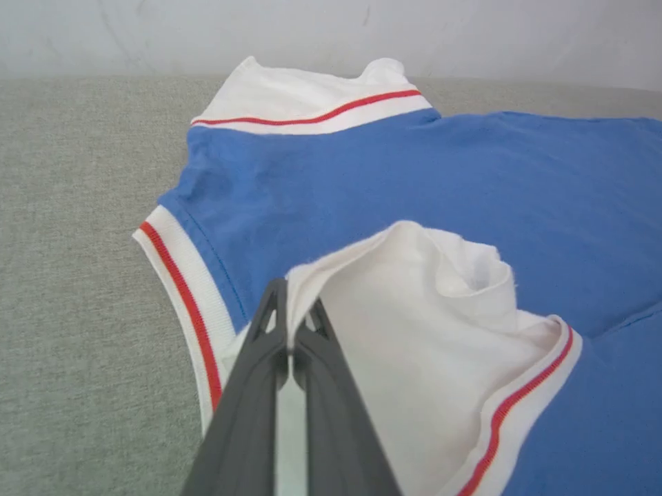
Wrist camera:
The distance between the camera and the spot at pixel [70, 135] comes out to 19.1 cm.
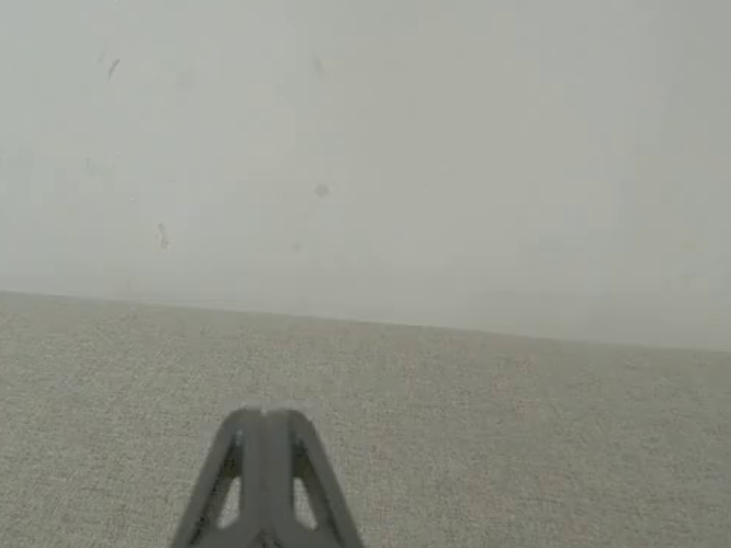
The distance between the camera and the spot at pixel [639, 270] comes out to 58.4 cm.
